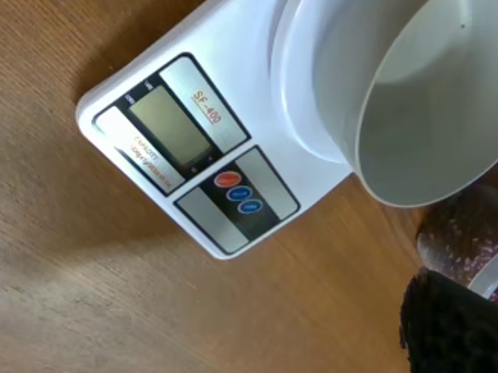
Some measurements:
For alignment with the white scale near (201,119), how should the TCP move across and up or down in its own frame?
0.4 inches right, 1.4 inches down
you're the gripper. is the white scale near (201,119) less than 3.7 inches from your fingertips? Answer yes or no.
no
